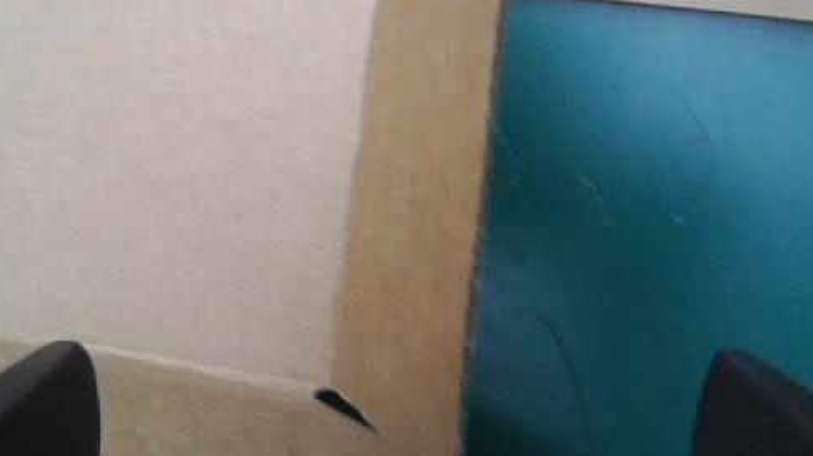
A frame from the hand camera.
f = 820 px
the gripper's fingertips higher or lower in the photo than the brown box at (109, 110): Lower.
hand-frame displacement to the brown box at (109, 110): Left 0.073 m, up 0.017 m, forward 0.103 m.
